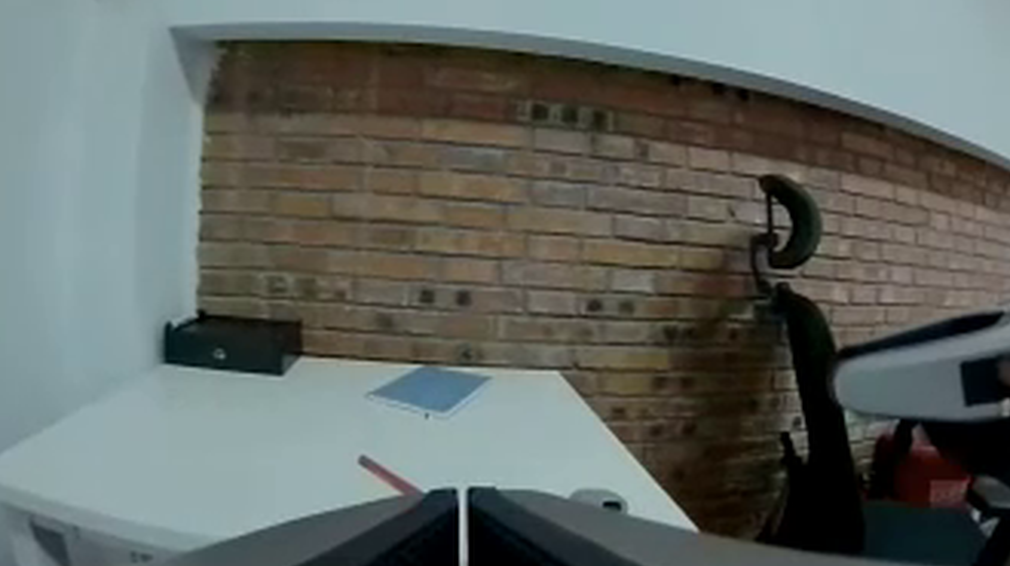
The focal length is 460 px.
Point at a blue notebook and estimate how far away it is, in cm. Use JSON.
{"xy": [436, 393], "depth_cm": 79.4}
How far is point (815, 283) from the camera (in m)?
1.020
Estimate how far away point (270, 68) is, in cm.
93.1
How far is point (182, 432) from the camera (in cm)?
55.8
